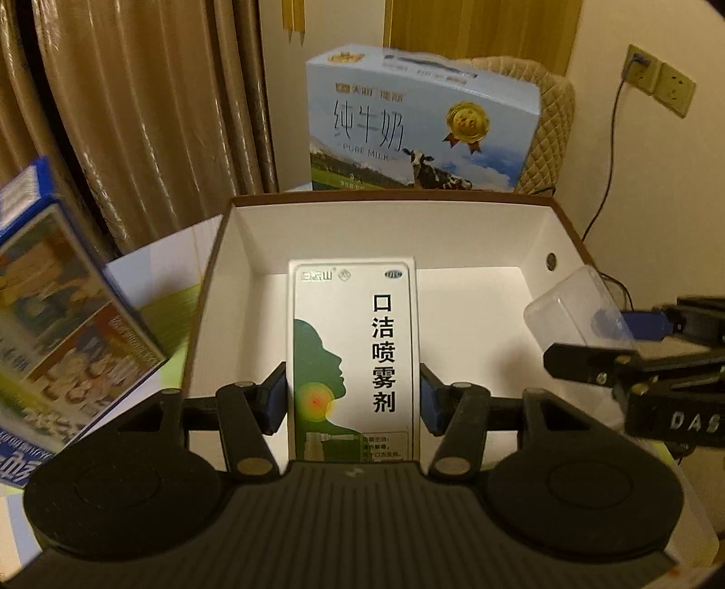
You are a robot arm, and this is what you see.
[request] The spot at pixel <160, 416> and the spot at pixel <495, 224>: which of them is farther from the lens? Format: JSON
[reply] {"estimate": "spot at pixel <495, 224>"}
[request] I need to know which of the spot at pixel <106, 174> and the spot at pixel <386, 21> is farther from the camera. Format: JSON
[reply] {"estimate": "spot at pixel <106, 174>"}
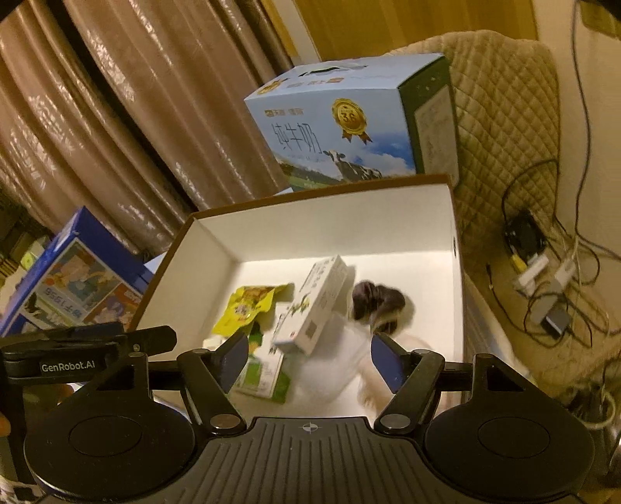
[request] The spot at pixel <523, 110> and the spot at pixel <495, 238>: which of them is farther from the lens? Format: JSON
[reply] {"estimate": "spot at pixel <495, 238>"}
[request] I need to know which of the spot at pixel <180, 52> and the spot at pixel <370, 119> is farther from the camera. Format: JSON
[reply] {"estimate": "spot at pixel <180, 52>"}
